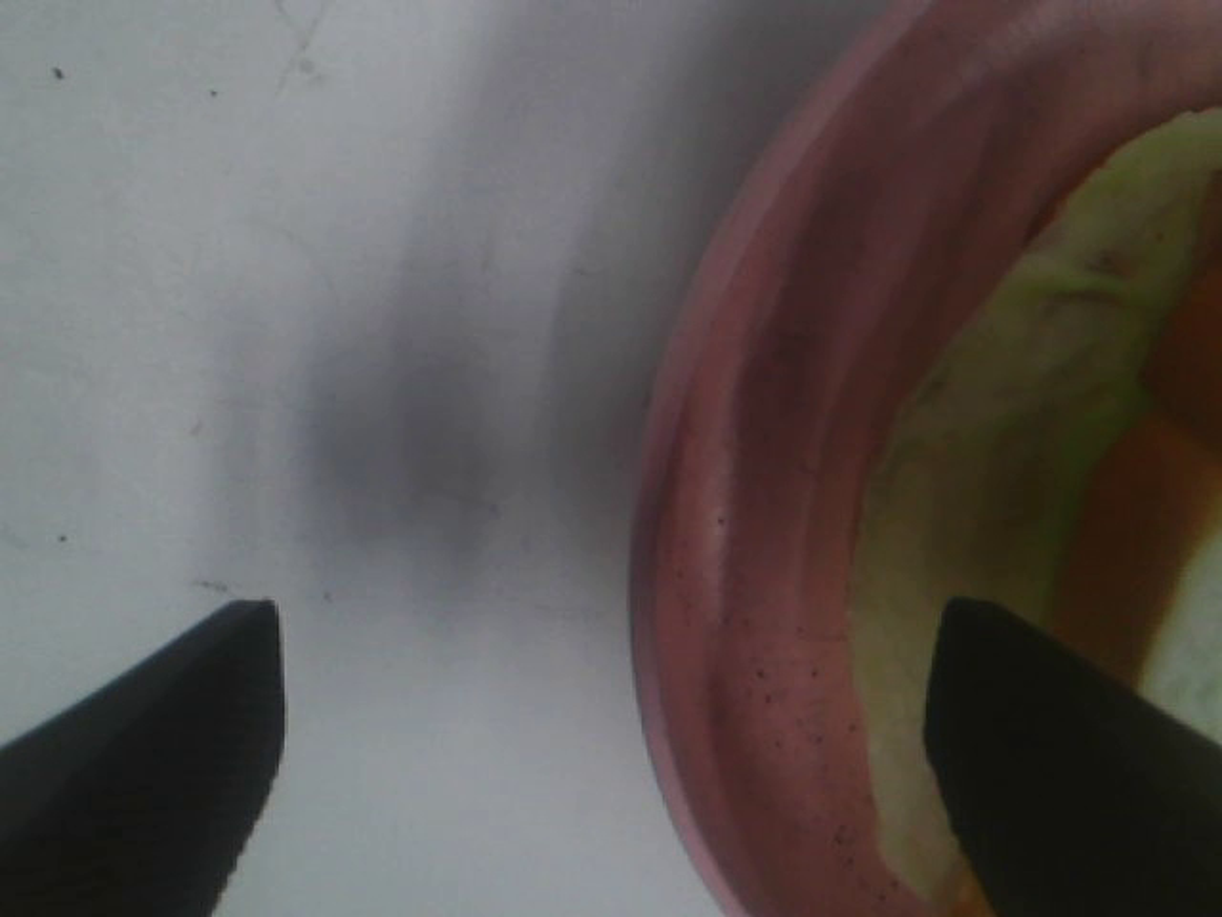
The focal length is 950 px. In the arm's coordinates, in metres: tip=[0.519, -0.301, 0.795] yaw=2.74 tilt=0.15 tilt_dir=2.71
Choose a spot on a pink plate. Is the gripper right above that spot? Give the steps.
Pink plate: pixel (909, 180)
Spot straight below the gripper: (570, 519)
Offset right in the image ≈ 0.047 m
Offset up in the image ≈ 0.057 m
Image right, in the arm's axes = (cos(yaw), sin(yaw)) = (cos(2.74), sin(2.74)) = (-0.920, 0.391)
Image up, in the arm's axes = (-sin(yaw), cos(yaw)) = (-0.391, -0.920)
Move = offset right × image right + offset up × image up = 0.047 × (-0.920, 0.391) + 0.057 × (-0.391, -0.920) = (-0.066, -0.034) m
New position = tip + move = (0.519, -0.301) + (-0.066, -0.034) = (0.453, -0.335) m
Distance to move = √((-0.066)² + (-0.034)²) = 0.074 m
Lined up (within 0.02 m)? 0.074 ≥ 0.02, so no
